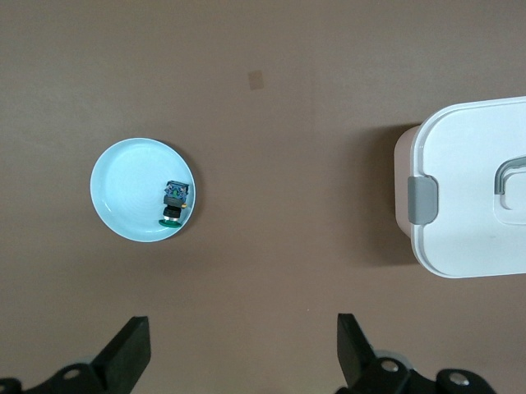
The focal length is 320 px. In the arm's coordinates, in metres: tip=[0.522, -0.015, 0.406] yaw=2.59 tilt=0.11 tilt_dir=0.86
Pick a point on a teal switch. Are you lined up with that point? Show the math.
Teal switch: pixel (174, 201)
Where the gripper would land: (263, 190)
Error right in the image: about -0.152 m
Error up in the image: about -0.011 m
Image right, in the arm's axes = (cos(yaw), sin(yaw)) = (cos(2.59), sin(2.59)) = (-0.852, 0.524)
Image up, in the arm's axes = (-sin(yaw), cos(yaw)) = (-0.524, -0.852)
Move = error right * image right + error up * image up = -0.152 * (-0.852, 0.524) + (-0.011) * (-0.524, -0.852) = (0.135, -0.070) m
Goal = tip + move = (0.522, -0.015) + (0.135, -0.070) = (0.657, -0.085) m
Distance to move = sqrt(0.135^2 + (-0.070)^2) = 0.152 m
Lined up (within 0.02 m)? 0.152 >= 0.02, so no
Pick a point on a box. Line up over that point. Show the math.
Box: pixel (477, 189)
Where the gripper would land: (263, 190)
Error right in the image: about 0.285 m
Error up in the image: about 0.020 m
Image right, in the arm's axes = (cos(yaw), sin(yaw)) = (cos(2.59), sin(2.59)) = (-0.852, 0.524)
Image up, in the arm's axes = (-sin(yaw), cos(yaw)) = (-0.524, -0.852)
Move = error right * image right + error up * image up = 0.285 * (-0.852, 0.524) + 0.020 * (-0.524, -0.852) = (-0.253, 0.132) m
Goal = tip + move = (0.522, -0.015) + (-0.253, 0.132) = (0.269, 0.117) m
Distance to move = sqrt((-0.253)^2 + 0.132^2) = 0.285 m
Lined up already (within 0.02 m)? 0.285 >= 0.02, so no
